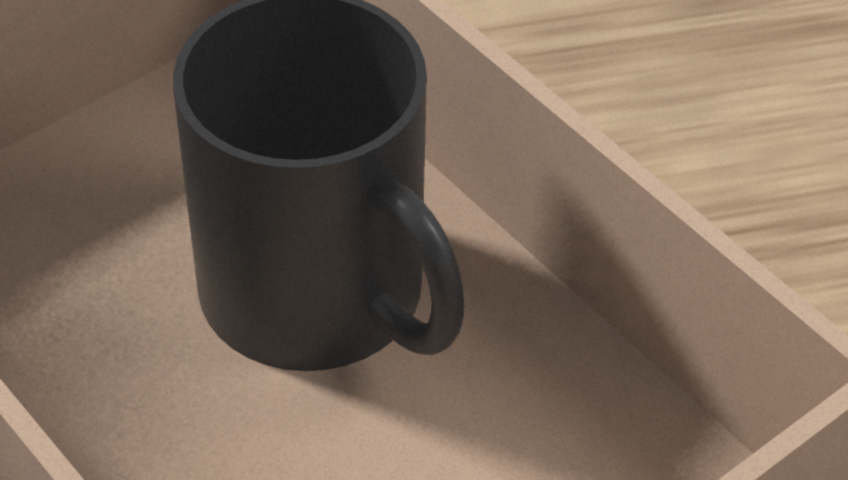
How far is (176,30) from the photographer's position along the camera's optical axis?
2.264 ft

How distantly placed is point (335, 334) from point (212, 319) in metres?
0.045

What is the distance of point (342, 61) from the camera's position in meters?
0.598

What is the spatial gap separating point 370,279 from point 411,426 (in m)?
0.050

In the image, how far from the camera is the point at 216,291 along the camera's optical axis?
0.594m

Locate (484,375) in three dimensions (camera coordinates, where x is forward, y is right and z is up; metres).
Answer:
(0.606, 0.020, -0.044)

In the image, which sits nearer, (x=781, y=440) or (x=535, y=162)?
(x=781, y=440)

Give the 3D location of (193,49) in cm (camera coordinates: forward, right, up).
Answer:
(56.5, -7.0, 5.8)

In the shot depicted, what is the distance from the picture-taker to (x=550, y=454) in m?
0.586

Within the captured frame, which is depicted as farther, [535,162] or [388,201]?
[535,162]

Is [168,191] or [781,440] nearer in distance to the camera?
[781,440]

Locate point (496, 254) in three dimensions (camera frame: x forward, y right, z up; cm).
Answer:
(63.9, 2.5, -0.5)

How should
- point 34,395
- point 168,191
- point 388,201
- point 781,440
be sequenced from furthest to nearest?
point 168,191 > point 34,395 > point 388,201 > point 781,440

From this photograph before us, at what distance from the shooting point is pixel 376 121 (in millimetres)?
610

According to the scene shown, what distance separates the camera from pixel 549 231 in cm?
62.2

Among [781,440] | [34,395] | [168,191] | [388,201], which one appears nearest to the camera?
[781,440]

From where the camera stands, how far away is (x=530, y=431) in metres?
0.592

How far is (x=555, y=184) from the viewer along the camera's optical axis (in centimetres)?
60.4

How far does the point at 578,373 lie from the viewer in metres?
0.607

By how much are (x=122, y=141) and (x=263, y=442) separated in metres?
0.142

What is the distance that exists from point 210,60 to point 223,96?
20mm

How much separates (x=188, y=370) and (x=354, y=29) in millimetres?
123

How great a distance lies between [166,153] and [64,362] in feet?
0.318
